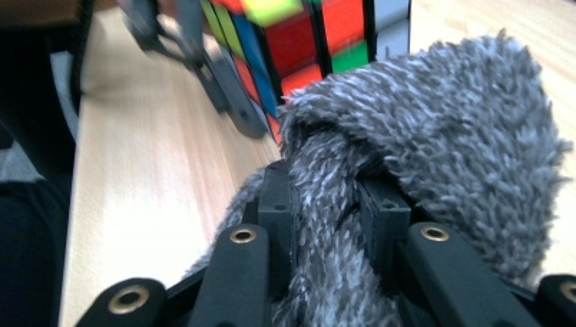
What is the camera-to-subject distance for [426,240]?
65mm

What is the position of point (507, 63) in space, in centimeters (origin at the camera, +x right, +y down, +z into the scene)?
(5.7, -2.6, 8.0)

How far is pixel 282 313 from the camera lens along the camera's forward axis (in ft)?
0.243

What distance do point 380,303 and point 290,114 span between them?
55 mm

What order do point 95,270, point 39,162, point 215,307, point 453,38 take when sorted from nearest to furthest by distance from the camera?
point 215,307, point 95,270, point 453,38, point 39,162

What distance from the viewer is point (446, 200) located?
7.5cm

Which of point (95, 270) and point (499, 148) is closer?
point (499, 148)

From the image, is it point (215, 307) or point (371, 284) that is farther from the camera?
point (371, 284)

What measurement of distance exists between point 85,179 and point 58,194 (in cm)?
9.9

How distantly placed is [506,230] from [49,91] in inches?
18.96

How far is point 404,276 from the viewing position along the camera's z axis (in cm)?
6.8

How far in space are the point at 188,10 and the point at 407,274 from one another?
0.413 ft

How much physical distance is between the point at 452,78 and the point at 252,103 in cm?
8.3

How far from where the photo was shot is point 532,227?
0.250 feet

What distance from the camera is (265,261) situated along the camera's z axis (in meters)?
0.060

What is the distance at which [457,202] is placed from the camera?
0.075 metres

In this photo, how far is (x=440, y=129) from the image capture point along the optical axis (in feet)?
0.252

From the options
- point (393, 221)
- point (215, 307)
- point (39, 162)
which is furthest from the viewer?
point (39, 162)

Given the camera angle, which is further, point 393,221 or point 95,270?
point 95,270

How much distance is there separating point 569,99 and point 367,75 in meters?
0.305

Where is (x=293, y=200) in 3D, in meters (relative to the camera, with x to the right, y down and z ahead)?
(0.001, 0.009, 0.080)

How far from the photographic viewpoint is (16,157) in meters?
1.050

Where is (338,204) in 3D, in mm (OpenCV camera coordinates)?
(13, 11, 81)
